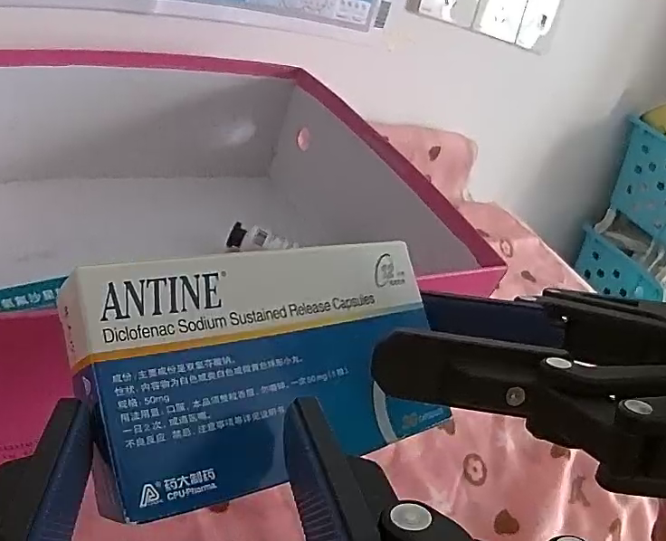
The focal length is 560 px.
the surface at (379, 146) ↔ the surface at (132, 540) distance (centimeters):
28
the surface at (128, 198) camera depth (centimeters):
39
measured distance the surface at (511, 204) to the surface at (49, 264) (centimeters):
67
